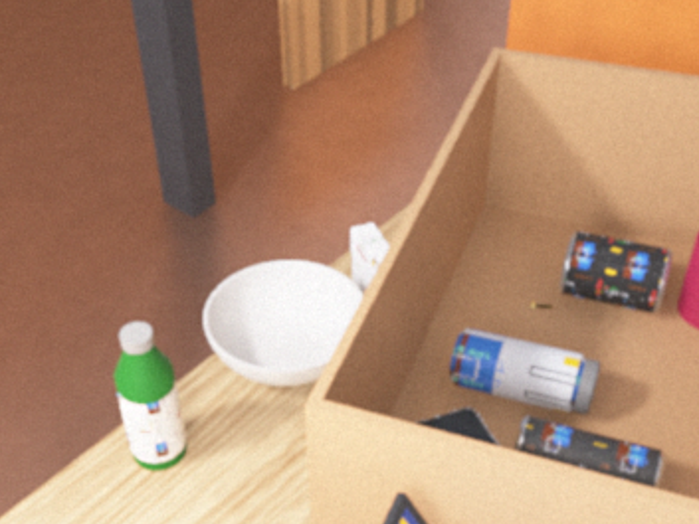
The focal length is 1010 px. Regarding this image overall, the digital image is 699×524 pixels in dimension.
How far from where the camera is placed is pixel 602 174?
126.1 centimetres

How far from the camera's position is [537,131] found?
49.38 inches

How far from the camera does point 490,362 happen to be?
1.05m

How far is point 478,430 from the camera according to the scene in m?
1.04

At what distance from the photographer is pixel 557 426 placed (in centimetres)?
98.4

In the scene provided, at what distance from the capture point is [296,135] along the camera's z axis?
276.7 cm

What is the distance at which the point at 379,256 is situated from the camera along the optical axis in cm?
114.0

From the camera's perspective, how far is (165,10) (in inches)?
84.06
